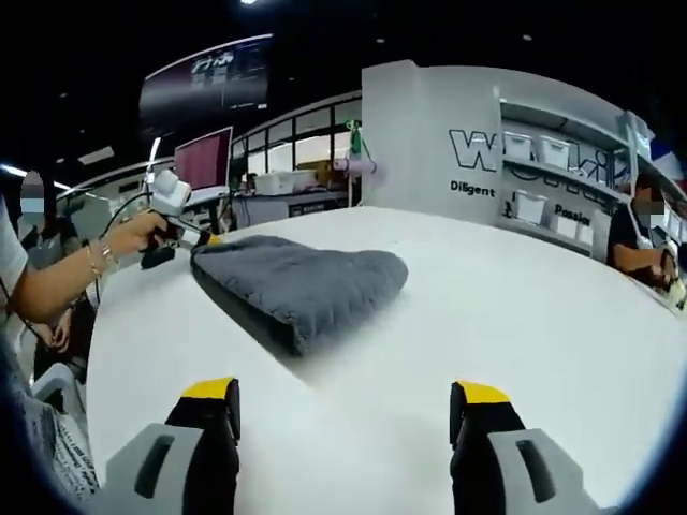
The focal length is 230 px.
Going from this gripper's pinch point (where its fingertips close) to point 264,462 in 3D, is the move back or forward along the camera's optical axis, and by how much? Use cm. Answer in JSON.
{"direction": "back", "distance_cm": 3.1}

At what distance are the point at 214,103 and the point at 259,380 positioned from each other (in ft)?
2.892

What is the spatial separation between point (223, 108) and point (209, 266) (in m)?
0.669

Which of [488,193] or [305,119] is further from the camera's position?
[305,119]

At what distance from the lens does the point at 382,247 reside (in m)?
0.481

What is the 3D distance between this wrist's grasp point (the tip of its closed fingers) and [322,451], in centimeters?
6.1

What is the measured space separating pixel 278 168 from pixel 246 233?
4608mm

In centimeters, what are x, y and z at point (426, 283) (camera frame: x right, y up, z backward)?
(12.1, -1.1, -32.3)

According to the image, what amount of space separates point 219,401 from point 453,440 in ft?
0.337

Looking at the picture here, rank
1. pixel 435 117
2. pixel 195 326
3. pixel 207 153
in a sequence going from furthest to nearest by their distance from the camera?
pixel 435 117 > pixel 207 153 > pixel 195 326

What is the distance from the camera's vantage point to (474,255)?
0.451 meters

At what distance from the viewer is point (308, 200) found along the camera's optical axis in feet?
7.612

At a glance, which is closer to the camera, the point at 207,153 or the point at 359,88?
the point at 207,153

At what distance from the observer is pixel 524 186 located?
1.718 m

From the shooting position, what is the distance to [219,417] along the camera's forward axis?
0.065 metres

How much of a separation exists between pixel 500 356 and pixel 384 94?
3.098 m

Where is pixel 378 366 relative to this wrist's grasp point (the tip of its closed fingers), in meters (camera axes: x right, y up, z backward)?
(0.016, -0.020, -0.051)

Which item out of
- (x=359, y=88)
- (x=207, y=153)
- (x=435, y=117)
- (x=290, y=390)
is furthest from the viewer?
(x=359, y=88)

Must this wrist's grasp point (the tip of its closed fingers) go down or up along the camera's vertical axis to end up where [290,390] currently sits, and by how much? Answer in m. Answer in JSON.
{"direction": "down", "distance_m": 0.032}

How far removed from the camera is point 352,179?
2.467m

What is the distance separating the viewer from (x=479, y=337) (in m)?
0.204

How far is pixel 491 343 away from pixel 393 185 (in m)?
2.733

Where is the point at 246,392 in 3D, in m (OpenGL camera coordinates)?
(-0.077, -0.090, -0.148)

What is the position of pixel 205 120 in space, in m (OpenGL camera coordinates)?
(-0.512, 0.572, -0.564)

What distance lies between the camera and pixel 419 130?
217.2 cm

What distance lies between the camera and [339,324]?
18.6 cm

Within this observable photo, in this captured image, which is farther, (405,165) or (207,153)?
(405,165)
